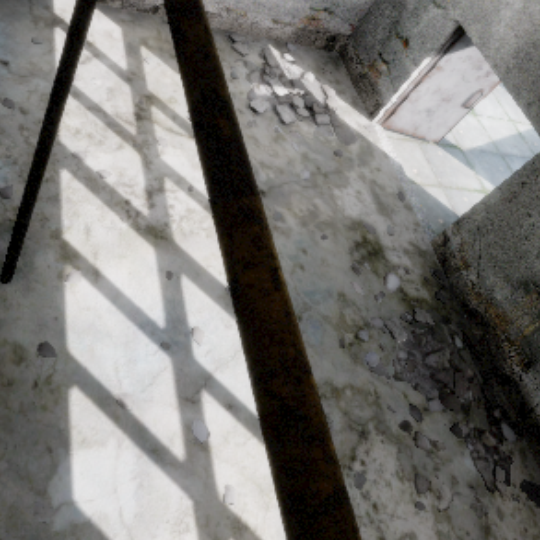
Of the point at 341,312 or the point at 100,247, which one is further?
the point at 341,312

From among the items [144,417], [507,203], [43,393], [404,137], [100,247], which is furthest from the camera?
[404,137]

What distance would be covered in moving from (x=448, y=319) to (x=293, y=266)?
2.26 m

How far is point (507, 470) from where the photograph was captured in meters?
7.66

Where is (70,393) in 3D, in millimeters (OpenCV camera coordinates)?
(-1883, 1118, 5587)

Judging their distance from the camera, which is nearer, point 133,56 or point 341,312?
point 341,312

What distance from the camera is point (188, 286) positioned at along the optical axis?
6792 millimetres

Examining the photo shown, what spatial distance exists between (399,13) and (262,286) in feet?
31.4

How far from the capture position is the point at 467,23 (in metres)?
8.45

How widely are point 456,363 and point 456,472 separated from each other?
120 cm

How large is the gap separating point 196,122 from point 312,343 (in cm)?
584

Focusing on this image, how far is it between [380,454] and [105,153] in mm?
4602

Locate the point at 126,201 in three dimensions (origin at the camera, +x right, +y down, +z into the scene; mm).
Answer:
(-1757, -838, 6944)

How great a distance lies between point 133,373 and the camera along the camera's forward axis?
19.6 feet

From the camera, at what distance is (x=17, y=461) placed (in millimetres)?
5106

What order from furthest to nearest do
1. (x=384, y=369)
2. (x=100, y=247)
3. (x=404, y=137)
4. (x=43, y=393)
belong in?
(x=404, y=137) > (x=384, y=369) > (x=100, y=247) > (x=43, y=393)

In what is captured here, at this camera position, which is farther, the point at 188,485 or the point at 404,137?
the point at 404,137

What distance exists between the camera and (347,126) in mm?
9823

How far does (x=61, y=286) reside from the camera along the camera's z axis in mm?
6027

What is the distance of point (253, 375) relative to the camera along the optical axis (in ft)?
4.14

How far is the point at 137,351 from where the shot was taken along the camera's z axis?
6.11 meters

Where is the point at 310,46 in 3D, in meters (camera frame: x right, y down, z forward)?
(0.74, -4.18, 10.67)

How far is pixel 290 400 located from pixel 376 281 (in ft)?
23.6
